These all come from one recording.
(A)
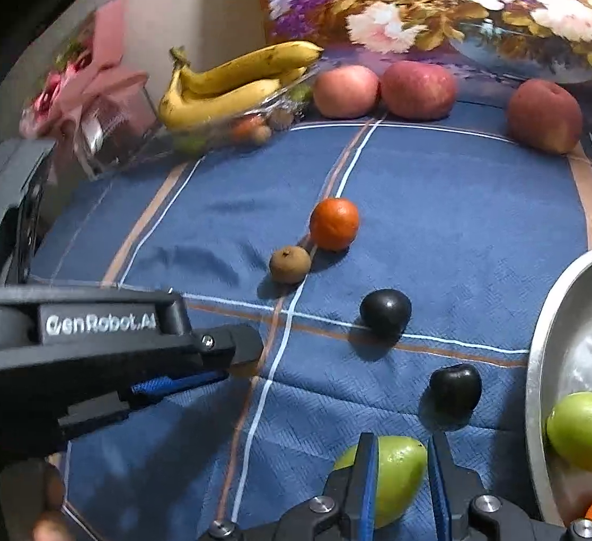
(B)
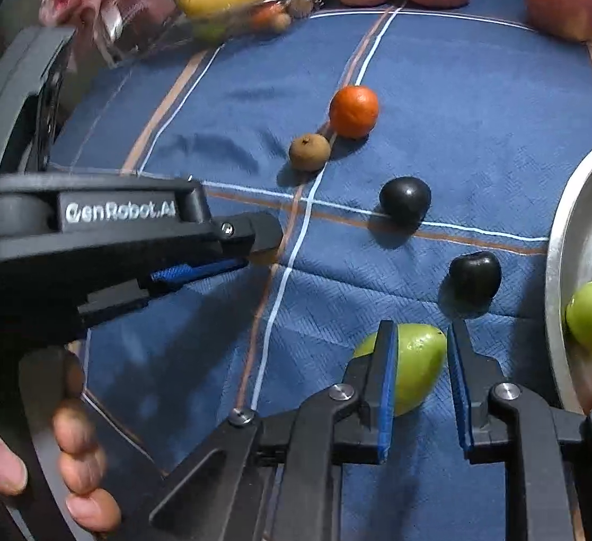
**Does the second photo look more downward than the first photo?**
yes

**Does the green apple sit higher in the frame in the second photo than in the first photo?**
yes

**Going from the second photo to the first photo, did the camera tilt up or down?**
up

